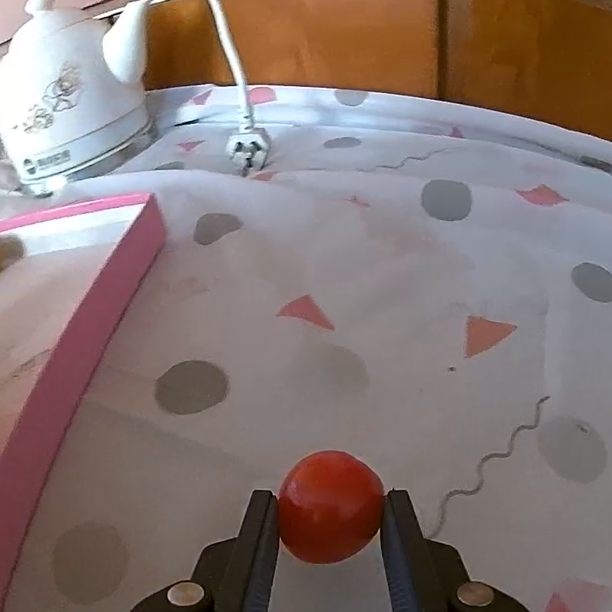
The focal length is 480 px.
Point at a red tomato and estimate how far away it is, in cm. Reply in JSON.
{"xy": [330, 506], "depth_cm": 11.3}
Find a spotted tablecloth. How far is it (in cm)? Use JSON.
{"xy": [607, 341], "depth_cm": 20.1}
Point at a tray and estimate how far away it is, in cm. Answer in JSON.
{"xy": [74, 364], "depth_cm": 17.7}
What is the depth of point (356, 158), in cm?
32.9
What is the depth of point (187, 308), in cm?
22.0
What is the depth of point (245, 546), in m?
0.093
